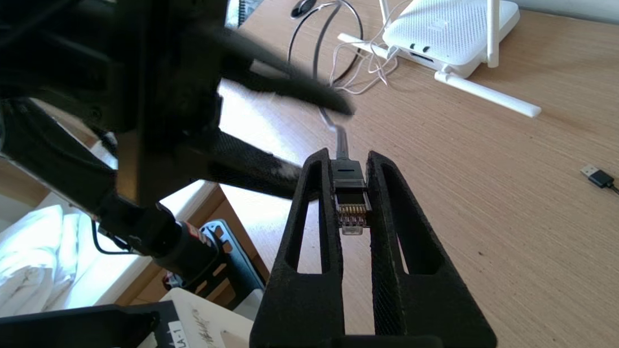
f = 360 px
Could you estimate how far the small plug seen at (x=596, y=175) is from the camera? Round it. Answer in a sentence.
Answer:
The distance between the camera and the small plug seen at (x=596, y=175) comes out to 0.37 m.
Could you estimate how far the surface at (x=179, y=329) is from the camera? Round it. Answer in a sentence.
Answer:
The distance between the camera and the surface at (x=179, y=329) comes out to 0.30 m.
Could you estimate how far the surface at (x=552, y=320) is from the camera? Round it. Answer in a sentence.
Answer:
The distance between the camera and the surface at (x=552, y=320) comes out to 0.34 m.
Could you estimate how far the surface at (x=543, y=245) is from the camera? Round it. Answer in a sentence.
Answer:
The distance between the camera and the surface at (x=543, y=245) comes out to 0.37 m.
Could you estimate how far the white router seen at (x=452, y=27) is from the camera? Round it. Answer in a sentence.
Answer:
The distance between the camera and the white router seen at (x=452, y=27) comes out to 0.56 m.
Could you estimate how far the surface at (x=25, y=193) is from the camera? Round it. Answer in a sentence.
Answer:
The distance between the camera and the surface at (x=25, y=193) comes out to 1.94 m.
